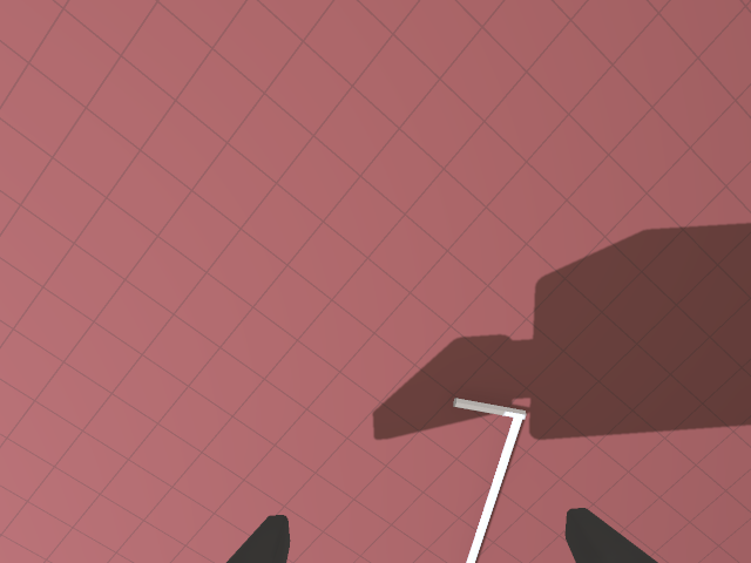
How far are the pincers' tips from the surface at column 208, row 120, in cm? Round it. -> 13 cm
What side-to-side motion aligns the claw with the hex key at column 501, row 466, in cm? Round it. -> 3 cm right
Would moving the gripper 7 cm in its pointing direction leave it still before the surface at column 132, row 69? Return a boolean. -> false
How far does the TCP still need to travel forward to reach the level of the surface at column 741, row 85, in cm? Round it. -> 4 cm
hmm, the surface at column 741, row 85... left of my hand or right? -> right
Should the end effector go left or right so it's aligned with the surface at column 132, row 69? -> left
